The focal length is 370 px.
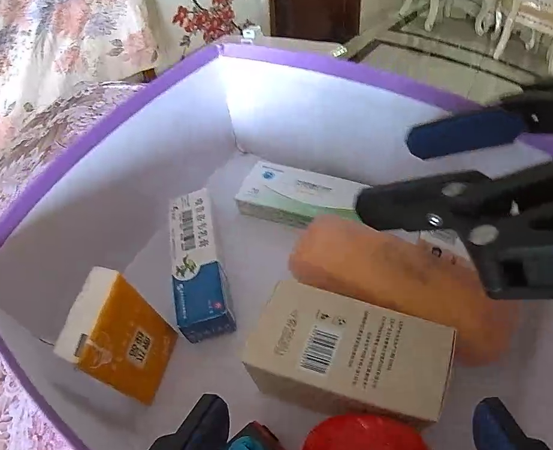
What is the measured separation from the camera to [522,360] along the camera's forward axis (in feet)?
0.60

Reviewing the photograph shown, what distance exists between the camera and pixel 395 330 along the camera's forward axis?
163 mm

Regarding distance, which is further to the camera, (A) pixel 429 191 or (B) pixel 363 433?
(B) pixel 363 433

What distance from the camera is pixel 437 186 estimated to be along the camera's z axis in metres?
0.11

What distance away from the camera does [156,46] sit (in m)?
0.93

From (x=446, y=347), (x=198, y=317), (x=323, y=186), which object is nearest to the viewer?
(x=446, y=347)

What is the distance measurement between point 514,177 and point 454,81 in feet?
6.91

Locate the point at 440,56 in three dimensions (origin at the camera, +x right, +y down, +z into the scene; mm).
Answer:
(968, -1137, 2039)

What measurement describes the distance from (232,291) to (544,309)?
0.22 m

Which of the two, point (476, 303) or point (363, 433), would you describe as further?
point (476, 303)

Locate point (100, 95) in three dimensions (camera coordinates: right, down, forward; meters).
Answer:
(-0.281, -0.214, 0.515)

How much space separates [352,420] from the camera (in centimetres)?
14.2

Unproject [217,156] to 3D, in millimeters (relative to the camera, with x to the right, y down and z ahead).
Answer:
(-53, -61, 325)

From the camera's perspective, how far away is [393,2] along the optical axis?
2473mm

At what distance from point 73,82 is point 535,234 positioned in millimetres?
967

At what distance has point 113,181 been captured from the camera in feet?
0.78

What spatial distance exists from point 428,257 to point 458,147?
0.08m

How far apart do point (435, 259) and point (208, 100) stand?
8.24 inches

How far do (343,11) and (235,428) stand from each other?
2.40 m

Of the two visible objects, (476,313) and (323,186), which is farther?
(323,186)

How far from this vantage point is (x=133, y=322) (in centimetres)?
18.4

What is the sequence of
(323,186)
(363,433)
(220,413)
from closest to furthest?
(220,413), (363,433), (323,186)

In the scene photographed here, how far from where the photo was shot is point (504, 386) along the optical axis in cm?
17.7
